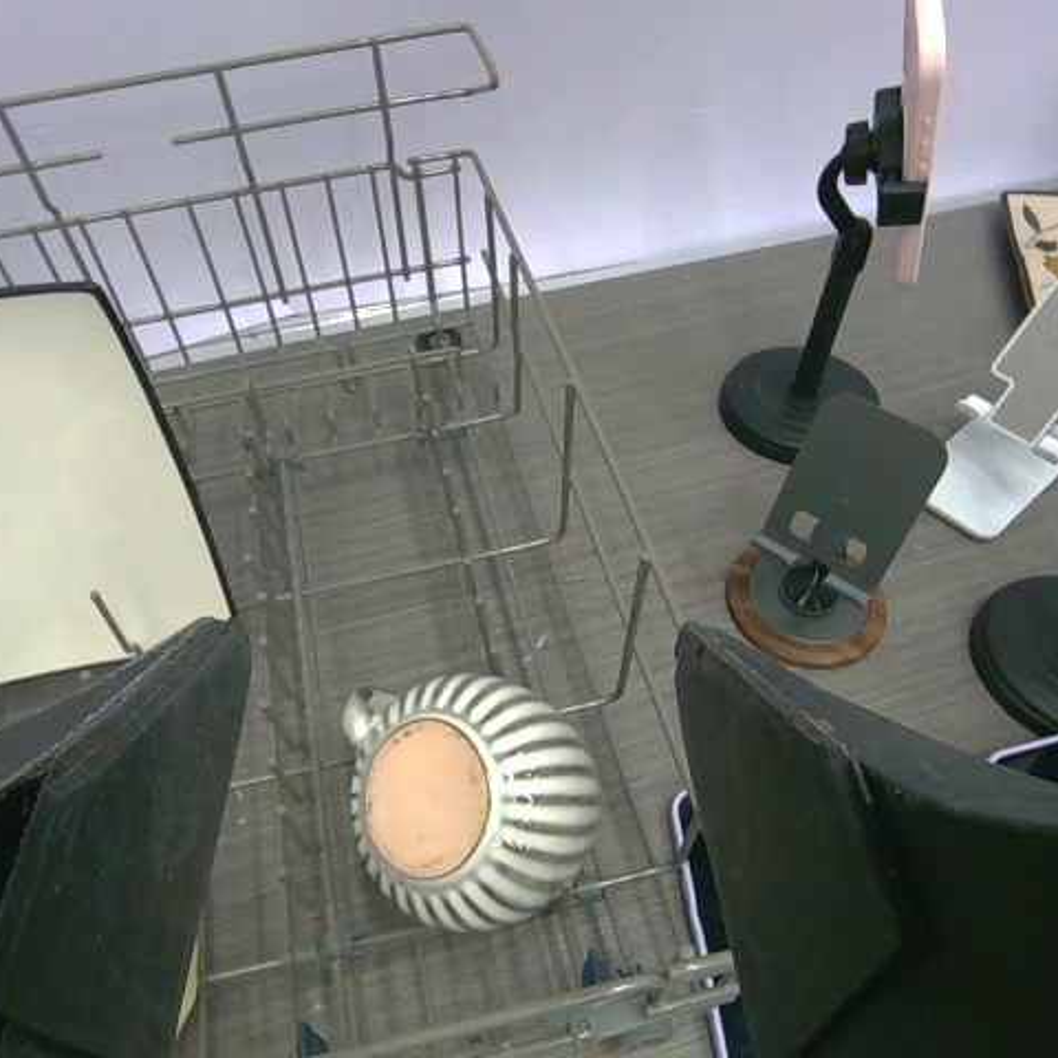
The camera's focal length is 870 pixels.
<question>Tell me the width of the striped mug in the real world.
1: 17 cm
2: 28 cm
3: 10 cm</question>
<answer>3</answer>
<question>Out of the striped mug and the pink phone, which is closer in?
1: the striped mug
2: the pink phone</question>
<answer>1</answer>
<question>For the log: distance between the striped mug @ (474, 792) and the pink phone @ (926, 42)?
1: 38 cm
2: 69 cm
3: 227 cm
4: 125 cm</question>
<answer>1</answer>
